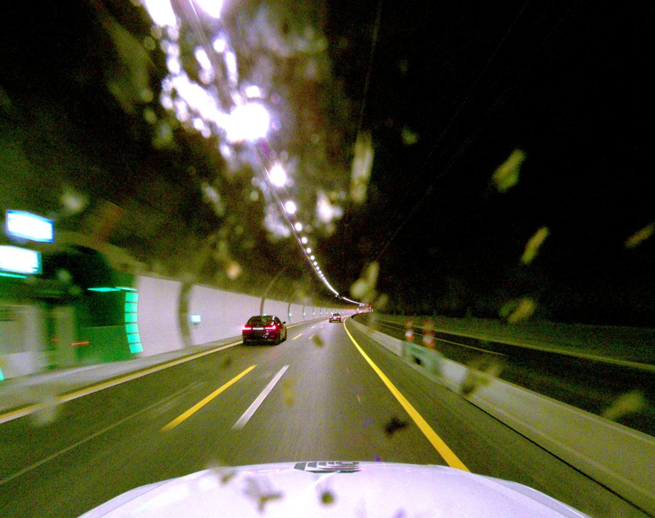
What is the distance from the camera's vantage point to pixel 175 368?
1106 centimetres

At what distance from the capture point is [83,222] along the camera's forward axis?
1029 centimetres

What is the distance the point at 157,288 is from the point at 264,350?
16.2 feet

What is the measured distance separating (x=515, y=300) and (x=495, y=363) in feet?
37.3

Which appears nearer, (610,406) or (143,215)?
(610,406)

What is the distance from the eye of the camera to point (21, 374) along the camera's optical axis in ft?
32.8

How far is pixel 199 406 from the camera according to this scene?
6370mm

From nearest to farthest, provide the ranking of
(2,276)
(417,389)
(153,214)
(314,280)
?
1. (417,389)
2. (2,276)
3. (153,214)
4. (314,280)

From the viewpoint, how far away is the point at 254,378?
30.6ft

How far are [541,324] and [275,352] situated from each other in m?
12.3

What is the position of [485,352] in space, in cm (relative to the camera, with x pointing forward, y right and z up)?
(1449, 581, -340)

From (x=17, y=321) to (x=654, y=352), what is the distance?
17873 millimetres

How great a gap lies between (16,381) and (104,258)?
13.2 ft

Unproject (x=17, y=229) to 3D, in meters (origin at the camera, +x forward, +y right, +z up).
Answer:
(8.24, -6.39, 0.58)

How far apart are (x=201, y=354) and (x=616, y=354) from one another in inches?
550

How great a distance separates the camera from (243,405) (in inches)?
253

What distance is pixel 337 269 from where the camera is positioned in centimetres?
6099

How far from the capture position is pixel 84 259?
38.8ft

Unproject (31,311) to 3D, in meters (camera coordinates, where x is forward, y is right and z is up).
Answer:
(10.72, -8.13, -1.44)

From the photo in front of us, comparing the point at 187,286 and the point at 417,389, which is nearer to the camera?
the point at 417,389

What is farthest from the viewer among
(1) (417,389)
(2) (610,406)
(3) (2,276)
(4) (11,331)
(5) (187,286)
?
(5) (187,286)

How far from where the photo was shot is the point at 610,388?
7.43 metres

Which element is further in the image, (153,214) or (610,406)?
(153,214)
